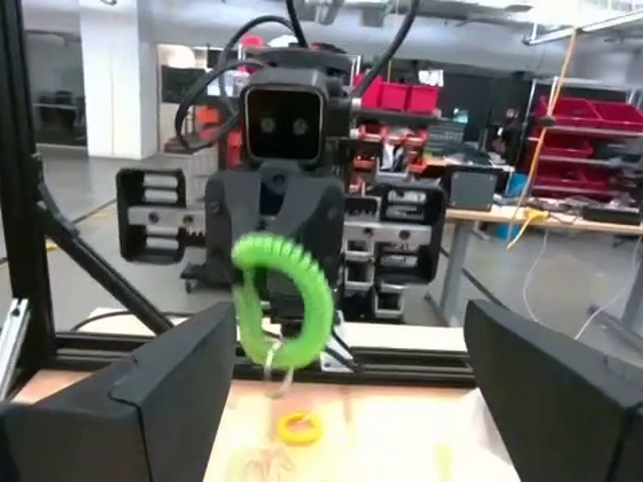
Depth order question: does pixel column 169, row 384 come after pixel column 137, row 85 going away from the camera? no
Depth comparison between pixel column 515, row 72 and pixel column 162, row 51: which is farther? pixel column 162, row 51
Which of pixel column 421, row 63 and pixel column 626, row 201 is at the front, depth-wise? pixel column 626, row 201
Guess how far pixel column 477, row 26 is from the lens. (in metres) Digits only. 3.99
